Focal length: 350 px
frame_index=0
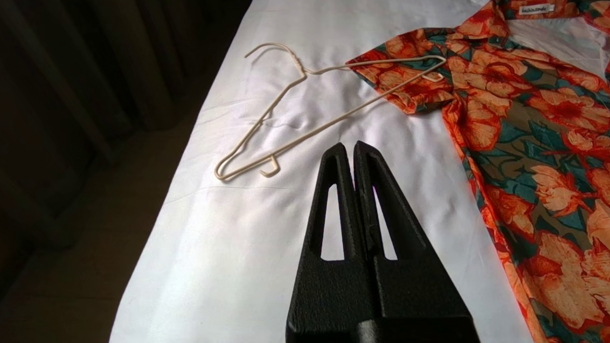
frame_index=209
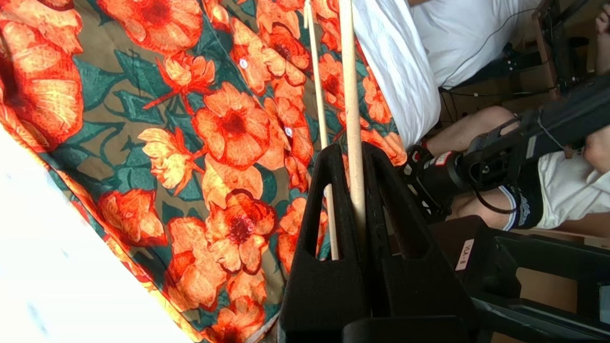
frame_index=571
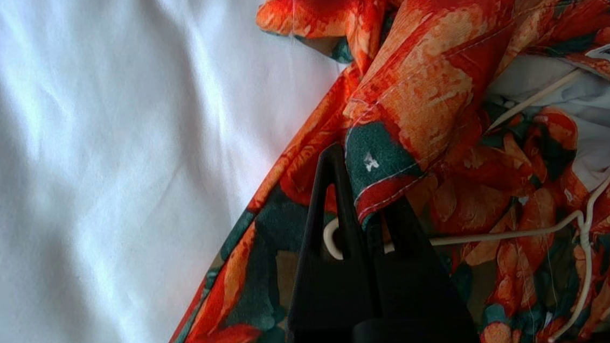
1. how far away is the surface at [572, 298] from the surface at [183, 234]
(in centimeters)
Just about 30.6 cm.
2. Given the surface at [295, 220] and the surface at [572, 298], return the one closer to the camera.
That's the surface at [295, 220].
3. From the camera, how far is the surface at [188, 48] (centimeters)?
Its depth is about 14.6 cm.
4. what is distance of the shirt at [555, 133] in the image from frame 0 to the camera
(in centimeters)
About 42.8 cm.
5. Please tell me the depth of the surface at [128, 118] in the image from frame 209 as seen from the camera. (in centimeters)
Depth: 34.5 cm.
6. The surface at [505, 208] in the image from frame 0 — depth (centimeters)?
The depth is 35.8 cm.
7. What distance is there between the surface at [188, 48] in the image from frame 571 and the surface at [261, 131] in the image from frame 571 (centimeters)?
~4.6 cm
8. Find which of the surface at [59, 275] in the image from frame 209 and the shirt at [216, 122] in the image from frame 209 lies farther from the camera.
Looks like the shirt at [216, 122] in the image from frame 209.
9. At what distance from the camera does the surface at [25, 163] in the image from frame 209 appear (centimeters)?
I'd estimate 28.8 cm.
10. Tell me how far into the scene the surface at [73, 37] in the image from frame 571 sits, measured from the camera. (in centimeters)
Its depth is about 12.9 cm.
